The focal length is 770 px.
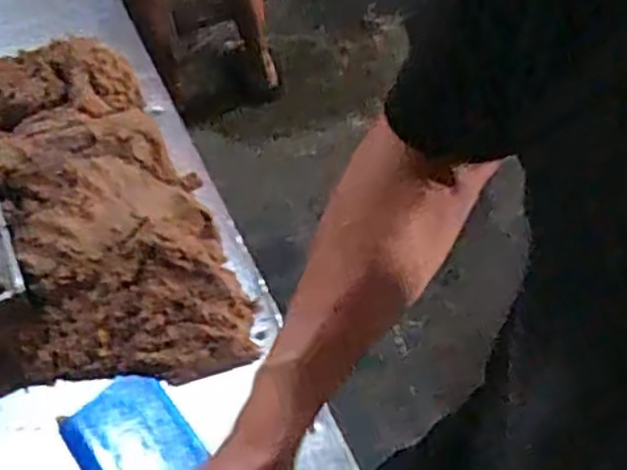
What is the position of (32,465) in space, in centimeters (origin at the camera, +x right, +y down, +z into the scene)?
(-21.3, 17.5, 56.9)

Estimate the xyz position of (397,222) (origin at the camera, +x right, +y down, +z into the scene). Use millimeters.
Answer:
(50, -7, 459)

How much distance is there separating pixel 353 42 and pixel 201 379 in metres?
1.792

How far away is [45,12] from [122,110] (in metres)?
0.302

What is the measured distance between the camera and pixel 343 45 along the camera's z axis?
2.234 meters

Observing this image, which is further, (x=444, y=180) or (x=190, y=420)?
(x=190, y=420)

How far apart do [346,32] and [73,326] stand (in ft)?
5.911

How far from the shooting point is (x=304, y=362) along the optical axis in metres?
0.446

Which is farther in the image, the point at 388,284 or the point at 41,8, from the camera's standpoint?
the point at 41,8

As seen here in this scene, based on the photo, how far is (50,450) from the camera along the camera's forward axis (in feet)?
1.886

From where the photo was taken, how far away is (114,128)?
0.696m

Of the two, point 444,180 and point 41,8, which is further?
point 41,8

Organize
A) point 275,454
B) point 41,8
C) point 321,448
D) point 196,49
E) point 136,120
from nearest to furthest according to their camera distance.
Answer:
1. point 275,454
2. point 321,448
3. point 136,120
4. point 41,8
5. point 196,49

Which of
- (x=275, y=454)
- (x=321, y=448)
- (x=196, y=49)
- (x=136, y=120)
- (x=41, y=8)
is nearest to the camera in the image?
(x=275, y=454)

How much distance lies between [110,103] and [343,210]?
372 mm

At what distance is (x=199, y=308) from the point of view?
61.9 cm

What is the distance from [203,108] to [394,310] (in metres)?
1.658

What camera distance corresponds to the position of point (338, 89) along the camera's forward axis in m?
2.192

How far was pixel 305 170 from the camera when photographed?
2.031 meters

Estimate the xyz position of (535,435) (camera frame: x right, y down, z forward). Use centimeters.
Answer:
(17.2, 15.5, 59.8)

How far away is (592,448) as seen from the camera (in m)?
0.595

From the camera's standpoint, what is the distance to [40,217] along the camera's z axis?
63.9 cm

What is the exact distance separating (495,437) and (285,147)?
149.5 centimetres
